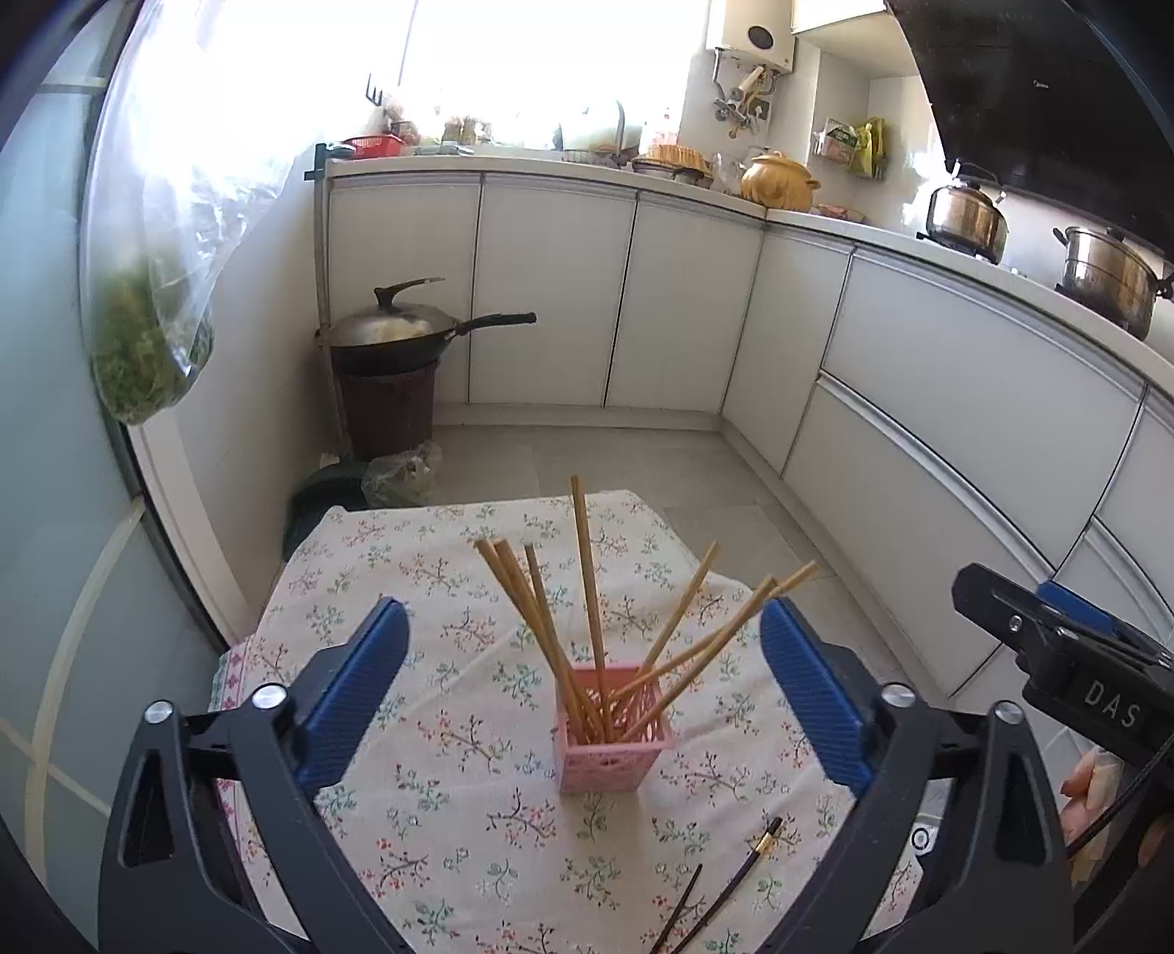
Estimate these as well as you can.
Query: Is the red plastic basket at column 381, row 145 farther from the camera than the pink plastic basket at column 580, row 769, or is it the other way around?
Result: red plastic basket
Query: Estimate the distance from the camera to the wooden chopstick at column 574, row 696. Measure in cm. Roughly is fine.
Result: 30
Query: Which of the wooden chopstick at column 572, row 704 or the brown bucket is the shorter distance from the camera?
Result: wooden chopstick
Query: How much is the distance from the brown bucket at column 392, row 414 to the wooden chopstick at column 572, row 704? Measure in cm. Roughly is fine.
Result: 83
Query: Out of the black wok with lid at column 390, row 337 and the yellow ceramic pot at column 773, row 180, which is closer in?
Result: black wok with lid
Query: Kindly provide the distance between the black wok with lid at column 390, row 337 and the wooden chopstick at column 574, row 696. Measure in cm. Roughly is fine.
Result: 78
